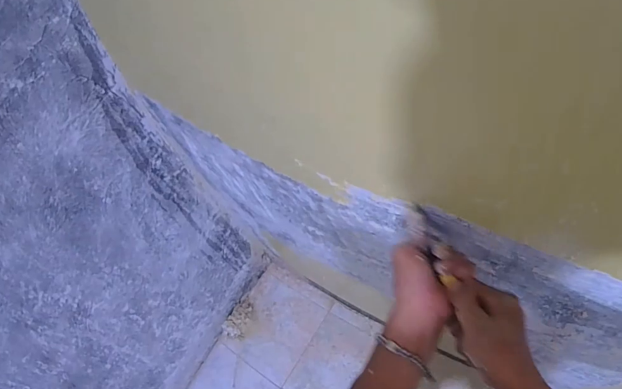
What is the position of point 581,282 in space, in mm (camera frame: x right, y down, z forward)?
(294, 107, 353)

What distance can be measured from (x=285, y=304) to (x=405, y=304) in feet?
4.554

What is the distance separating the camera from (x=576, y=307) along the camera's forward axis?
0.408 meters

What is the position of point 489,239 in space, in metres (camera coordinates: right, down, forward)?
(0.198, 0.053, 0.403)

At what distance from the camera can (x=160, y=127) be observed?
1.080m

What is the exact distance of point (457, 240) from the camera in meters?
0.448

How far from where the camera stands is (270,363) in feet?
5.323

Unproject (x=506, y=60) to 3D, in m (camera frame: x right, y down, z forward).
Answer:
(0.112, -0.080, 0.199)

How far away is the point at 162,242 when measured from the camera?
128.0 centimetres

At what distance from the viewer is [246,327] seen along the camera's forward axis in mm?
1703

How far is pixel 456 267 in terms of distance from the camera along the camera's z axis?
39.3 cm

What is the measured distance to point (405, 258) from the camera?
0.402 metres

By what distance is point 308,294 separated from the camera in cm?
169.4

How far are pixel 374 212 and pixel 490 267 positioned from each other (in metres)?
0.177
